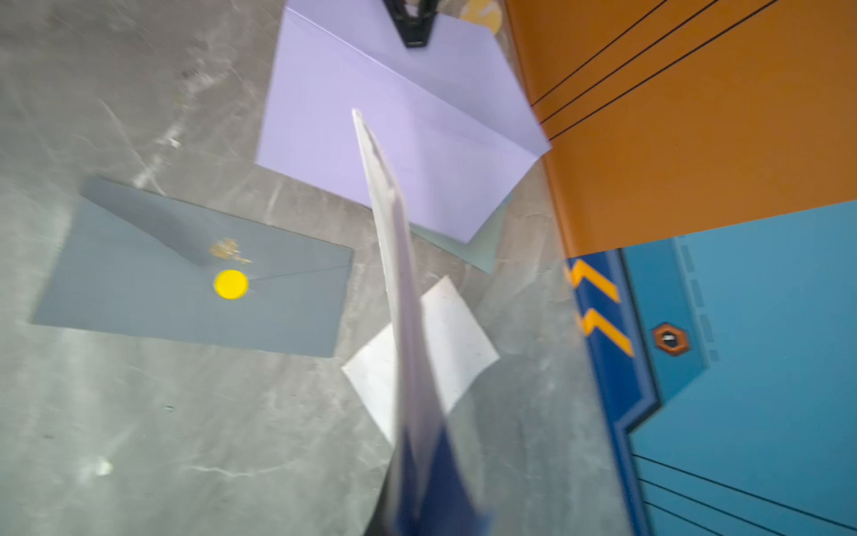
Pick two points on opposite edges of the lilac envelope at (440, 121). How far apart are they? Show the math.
True size ~ 18.1 cm
Opposite edges: (275, 59), (537, 159)
Size in pixels = sqrt((537 - 275)**2 + (159 - 59)**2) = 280 px
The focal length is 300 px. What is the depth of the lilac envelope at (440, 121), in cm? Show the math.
Depth = focal length * true size / size in pixels = 300 * 18.1 / 280 = 19.4 cm
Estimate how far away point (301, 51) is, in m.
0.176
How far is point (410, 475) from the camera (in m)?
0.073
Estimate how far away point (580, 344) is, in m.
0.511
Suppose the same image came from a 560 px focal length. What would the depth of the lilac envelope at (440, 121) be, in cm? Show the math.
Depth = focal length * true size / size in pixels = 560 * 18.1 / 280 = 36.2 cm
